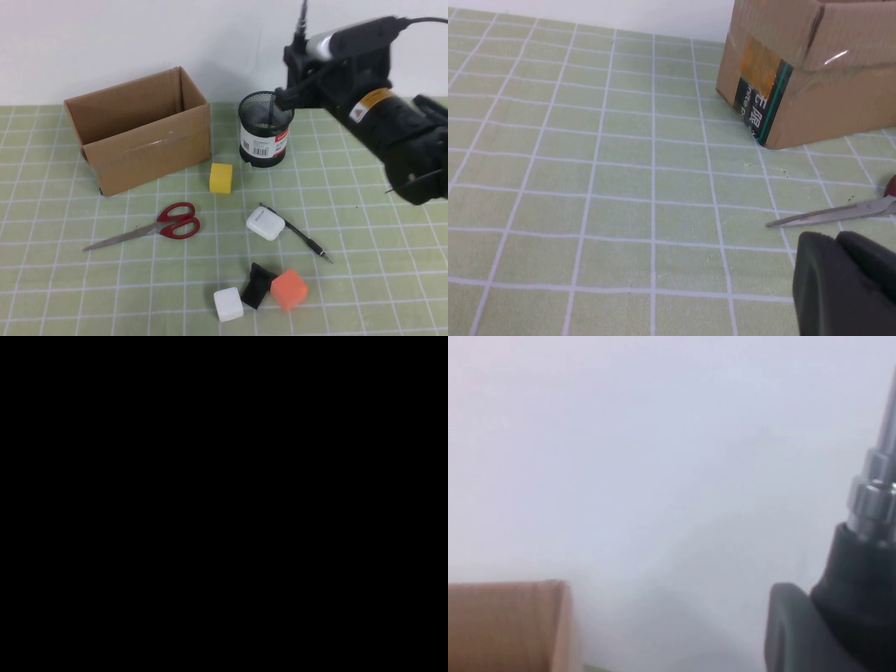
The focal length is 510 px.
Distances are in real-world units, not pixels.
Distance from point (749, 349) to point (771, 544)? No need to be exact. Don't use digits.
one hundred twenty-four millimetres
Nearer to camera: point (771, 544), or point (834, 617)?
point (834, 617)
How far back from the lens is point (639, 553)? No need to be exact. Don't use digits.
three hundred sixty-seven millimetres
